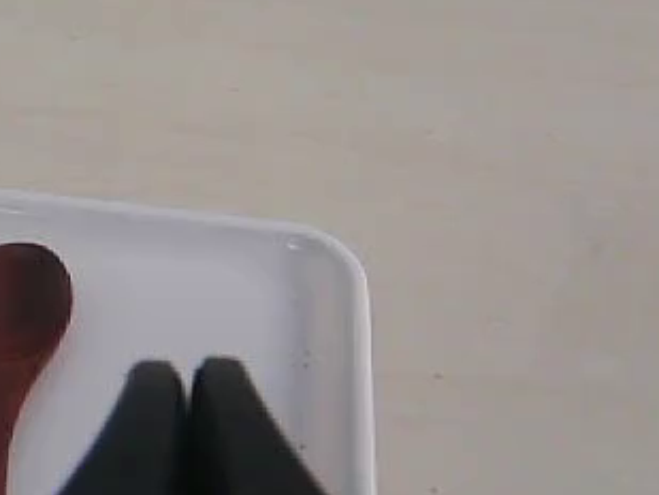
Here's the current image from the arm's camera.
Query: Check whether the distance from the camera to point x=203, y=82 exceeds 10 inches.
a: Yes b: No
Result: a
Query: From where this photo was taken, how far away is point x=233, y=385?
a: 4.3 inches b: 8.0 inches
Result: a
Query: Range to point x=148, y=397?
a: 8.3 inches b: 4.1 inches
Result: b
Query: Under 30 inches from the camera, point x=587, y=412?
a: No b: Yes
Result: b
Query: Along the viewing direction, how far away is point x=640, y=33?
a: 15.9 inches b: 23.1 inches
Result: b
Query: What's the camera's distance to point x=250, y=48?
a: 20.8 inches b: 38.9 inches
Result: a
Query: What's the depth of point x=350, y=359 in this frame?
a: 37.1 inches b: 14.4 inches c: 23.1 inches d: 9.0 inches
Result: b
